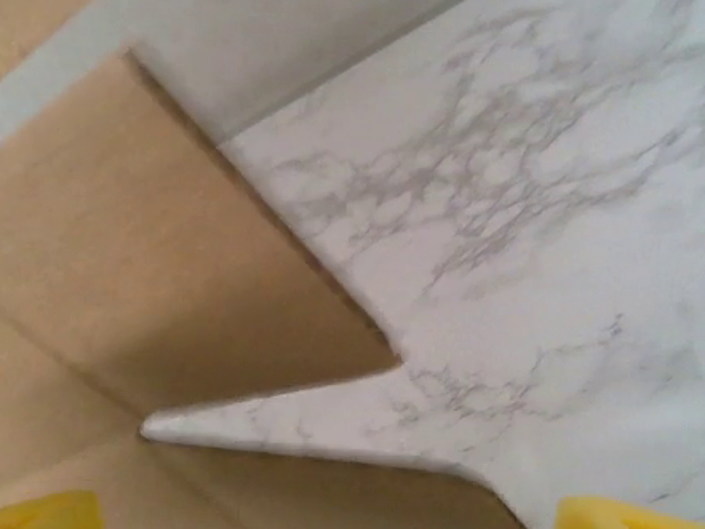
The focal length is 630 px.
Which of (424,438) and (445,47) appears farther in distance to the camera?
(445,47)

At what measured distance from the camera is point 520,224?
466 millimetres

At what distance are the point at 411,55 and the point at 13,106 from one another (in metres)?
0.410

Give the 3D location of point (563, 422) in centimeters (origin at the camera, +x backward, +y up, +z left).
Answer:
(-39.2, -9.8, -13.0)

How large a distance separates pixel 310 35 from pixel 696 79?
1.162 feet

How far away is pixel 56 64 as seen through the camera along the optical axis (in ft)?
1.991

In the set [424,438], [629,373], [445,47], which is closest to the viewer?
[629,373]

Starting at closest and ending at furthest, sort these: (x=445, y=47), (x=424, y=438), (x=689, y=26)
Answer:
1. (x=424, y=438)
2. (x=689, y=26)
3. (x=445, y=47)

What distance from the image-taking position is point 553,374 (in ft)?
1.339

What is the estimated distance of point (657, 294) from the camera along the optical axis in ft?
1.301

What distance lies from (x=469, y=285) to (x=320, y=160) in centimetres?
21.1

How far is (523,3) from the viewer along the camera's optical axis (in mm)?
554

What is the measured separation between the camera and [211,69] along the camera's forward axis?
25.49 inches

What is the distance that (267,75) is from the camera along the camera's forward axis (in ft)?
2.198

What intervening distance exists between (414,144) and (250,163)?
19.1cm

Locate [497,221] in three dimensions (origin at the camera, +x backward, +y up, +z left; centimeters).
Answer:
(-47.6, 3.2, -10.8)

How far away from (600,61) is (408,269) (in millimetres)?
215

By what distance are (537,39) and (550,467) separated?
0.343m

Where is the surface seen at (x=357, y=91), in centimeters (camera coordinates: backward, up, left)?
(-61.6, 16.7, -0.4)

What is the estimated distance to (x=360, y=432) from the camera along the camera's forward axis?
0.460 metres

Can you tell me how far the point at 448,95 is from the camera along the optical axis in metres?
0.554

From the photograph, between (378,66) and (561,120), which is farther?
(378,66)
